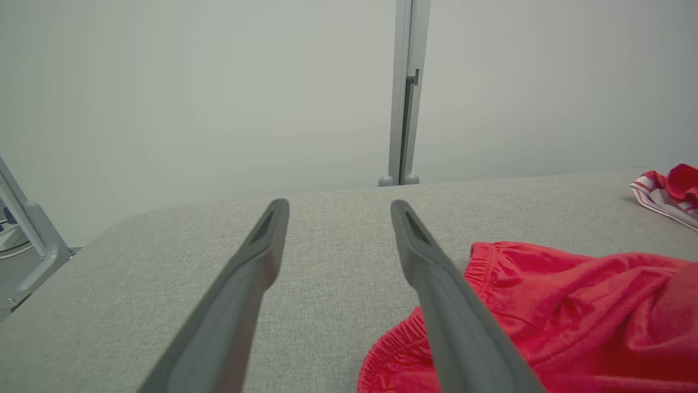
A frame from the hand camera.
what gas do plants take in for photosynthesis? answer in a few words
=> carbon dioxide
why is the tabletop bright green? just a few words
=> it isn't green, it's grey
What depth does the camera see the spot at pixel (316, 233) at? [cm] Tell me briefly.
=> Somewhere near 32.2 centimetres.
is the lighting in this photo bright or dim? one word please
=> bright
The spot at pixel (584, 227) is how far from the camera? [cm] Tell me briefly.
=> It's roughly 29.9 centimetres from the lens.
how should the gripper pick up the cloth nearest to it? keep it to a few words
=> pinch a raised fold and lift slowly
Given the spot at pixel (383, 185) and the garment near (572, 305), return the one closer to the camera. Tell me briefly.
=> It looks like the garment near (572, 305) is nearer.
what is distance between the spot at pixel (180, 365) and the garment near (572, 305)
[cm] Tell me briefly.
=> Approximately 23.7 centimetres.
